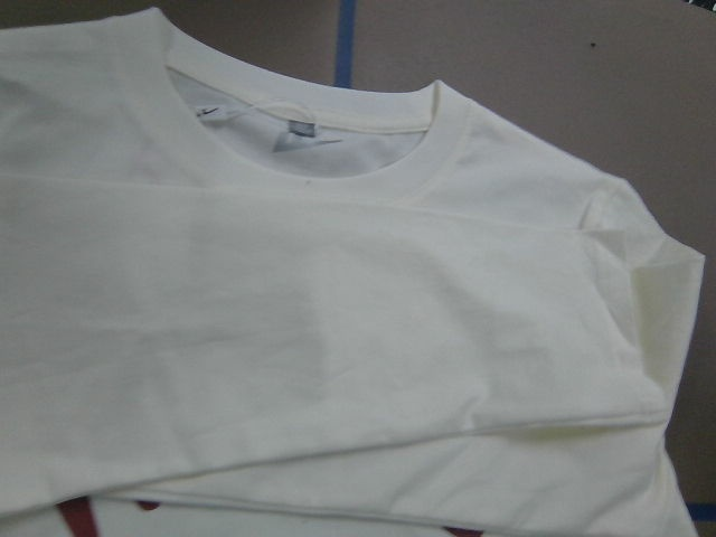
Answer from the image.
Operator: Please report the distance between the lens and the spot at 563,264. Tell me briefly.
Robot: Approximately 31.9 cm.
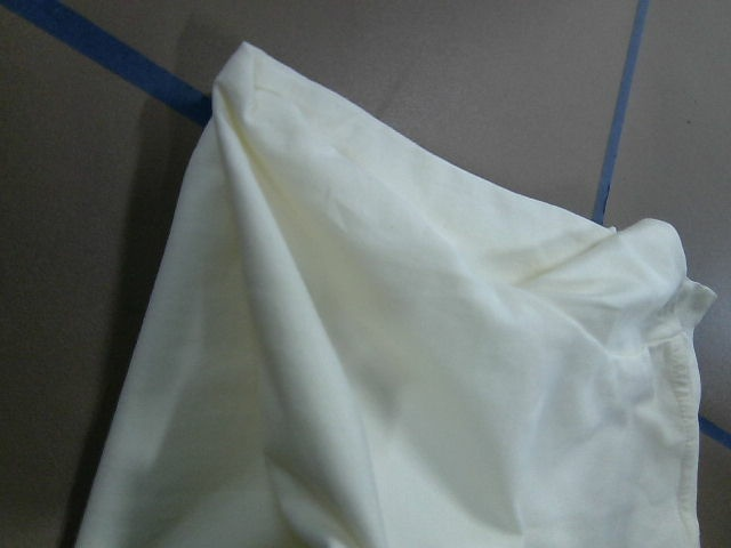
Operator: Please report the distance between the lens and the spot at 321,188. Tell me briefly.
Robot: Approximately 17.7 cm.
